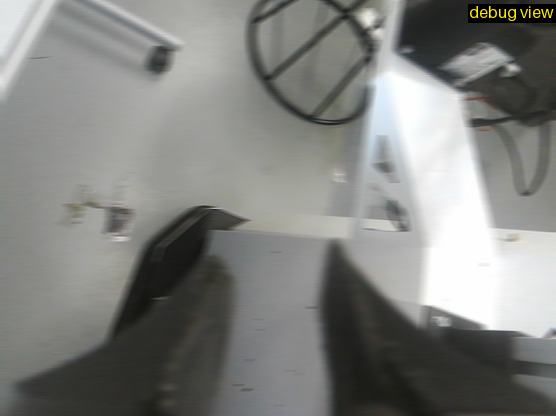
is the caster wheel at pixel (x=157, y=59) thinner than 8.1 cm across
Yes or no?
Yes
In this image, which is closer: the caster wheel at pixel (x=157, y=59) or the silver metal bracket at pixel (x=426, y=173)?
The silver metal bracket
